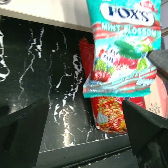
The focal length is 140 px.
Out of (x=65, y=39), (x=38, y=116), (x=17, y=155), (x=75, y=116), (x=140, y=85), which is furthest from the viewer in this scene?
(x=65, y=39)

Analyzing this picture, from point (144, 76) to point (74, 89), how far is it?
148mm

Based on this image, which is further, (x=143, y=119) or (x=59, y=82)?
(x=59, y=82)

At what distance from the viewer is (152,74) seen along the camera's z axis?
226mm

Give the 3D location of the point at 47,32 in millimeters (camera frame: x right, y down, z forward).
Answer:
(-77, -108, 288)

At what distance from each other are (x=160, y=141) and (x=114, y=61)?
0.450 feet

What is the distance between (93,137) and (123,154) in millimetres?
114

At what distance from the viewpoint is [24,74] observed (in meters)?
0.245

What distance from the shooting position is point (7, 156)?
72 millimetres

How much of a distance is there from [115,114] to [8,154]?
0.251 metres

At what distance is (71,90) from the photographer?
0.980 feet

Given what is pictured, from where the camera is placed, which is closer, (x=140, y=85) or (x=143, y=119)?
(x=143, y=119)

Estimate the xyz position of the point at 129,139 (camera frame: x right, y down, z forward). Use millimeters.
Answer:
(43, 52, 125)

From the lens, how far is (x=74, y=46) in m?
0.325

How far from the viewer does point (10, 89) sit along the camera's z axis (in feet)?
0.742

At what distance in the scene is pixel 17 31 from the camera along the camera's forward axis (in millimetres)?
251

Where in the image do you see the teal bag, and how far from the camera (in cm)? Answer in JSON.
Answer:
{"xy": [122, 49], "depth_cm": 20.0}

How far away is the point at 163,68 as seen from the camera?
0.722 ft
